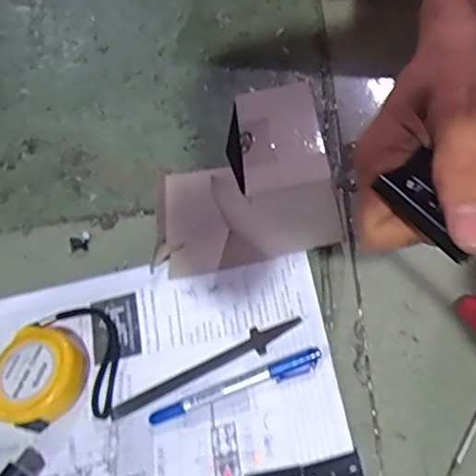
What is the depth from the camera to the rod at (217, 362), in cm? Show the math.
Edge pixels: (115, 420), (298, 317)
Actual size across the view ≈ 16.3 cm
Apparent size = √((298 - 115)² + (420 - 317)²) = 210 px
Focal length ≈ 570 px
Distance = focal length × actual size / apparent size = 570 × 16.3 / 210 = 44.2 cm
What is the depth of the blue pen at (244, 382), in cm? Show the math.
Edge pixels: (148, 421), (322, 354)
Actual size across the view ≈ 13.7 cm
Apparent size = √((322 - 148)² + (421 - 354)²) = 186 px
Distance = focal length × actual size / apparent size = 570 × 13.7 / 186 = 42.0 cm
